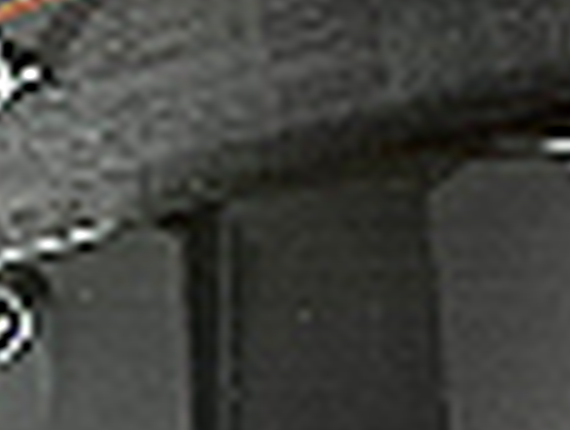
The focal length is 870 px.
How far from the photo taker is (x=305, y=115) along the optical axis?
875 mm

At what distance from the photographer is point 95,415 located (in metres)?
0.656

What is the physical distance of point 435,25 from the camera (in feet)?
2.638

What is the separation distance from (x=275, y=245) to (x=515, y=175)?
7.72 inches

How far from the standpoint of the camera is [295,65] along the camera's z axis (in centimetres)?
88.0

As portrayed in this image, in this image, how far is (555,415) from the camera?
481mm

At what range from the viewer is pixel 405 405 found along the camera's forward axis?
56.3 centimetres

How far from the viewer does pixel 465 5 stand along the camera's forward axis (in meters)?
0.790

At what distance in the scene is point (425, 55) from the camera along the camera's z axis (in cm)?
81.2

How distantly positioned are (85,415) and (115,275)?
10.7 centimetres

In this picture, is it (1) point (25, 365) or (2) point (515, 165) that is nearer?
(2) point (515, 165)

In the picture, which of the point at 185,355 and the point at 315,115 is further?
the point at 315,115

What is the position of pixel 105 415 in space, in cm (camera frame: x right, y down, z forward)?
(-13.2, 14.7, 65.2)

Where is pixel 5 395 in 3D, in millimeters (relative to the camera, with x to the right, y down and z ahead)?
(-223, 143, 706)

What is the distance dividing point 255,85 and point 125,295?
330 mm

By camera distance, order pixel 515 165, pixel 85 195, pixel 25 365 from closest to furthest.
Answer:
1. pixel 515 165
2. pixel 25 365
3. pixel 85 195

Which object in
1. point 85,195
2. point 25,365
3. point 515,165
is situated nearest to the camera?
point 515,165

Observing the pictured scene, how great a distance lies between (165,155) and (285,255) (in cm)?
37.3

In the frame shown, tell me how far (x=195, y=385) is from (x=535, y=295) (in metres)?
0.250

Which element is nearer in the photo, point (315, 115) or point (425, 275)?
point (425, 275)

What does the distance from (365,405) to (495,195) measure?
167 mm

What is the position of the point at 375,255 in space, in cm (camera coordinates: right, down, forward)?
(6.1, 2.7, 59.3)

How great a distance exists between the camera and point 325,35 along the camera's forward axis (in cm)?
86.1
